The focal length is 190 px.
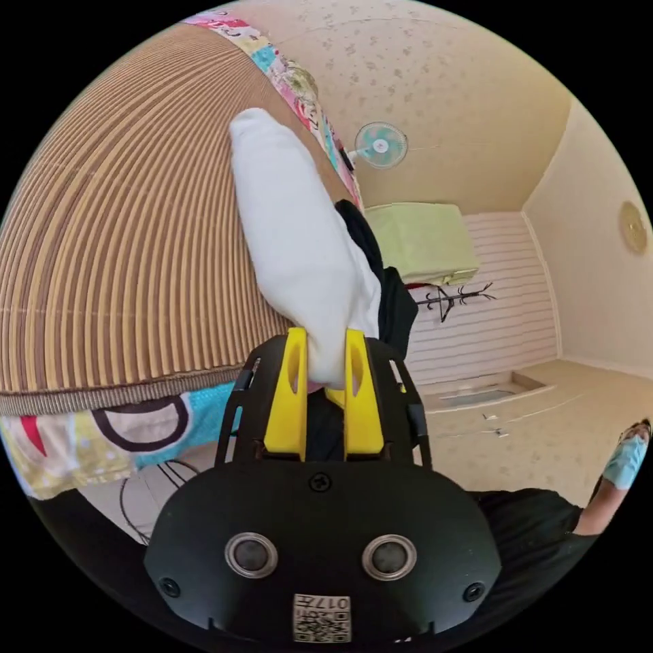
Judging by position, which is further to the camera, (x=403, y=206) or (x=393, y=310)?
(x=403, y=206)

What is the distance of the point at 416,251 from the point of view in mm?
1750

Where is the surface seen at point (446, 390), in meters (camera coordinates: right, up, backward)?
(1.470, -0.710, -2.065)

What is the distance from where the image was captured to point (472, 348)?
193.9 centimetres

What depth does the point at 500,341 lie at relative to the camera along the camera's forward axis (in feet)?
5.866

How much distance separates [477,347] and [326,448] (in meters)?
2.380

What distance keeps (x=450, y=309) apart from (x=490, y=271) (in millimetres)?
741

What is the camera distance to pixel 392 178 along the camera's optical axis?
1.402 metres

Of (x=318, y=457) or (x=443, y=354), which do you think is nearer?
(x=318, y=457)

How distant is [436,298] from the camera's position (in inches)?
76.89

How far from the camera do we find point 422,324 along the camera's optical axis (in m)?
2.148

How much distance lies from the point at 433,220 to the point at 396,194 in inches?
19.26

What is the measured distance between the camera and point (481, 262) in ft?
5.934

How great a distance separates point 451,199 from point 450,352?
1812 millimetres

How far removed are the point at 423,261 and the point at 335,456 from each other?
6.398ft

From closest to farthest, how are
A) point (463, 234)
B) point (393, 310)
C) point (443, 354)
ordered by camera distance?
1. point (393, 310)
2. point (463, 234)
3. point (443, 354)

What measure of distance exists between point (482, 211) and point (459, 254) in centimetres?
94.8

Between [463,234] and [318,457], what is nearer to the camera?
[318,457]

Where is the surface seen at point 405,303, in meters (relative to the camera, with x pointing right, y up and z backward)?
(0.318, 0.119, -0.747)

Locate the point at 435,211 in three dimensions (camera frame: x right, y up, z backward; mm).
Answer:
(1186, 1336, -1674)

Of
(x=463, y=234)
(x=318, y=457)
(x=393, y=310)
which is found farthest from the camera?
(x=463, y=234)

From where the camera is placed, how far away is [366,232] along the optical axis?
51.3cm

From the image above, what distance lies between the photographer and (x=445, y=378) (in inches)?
82.25
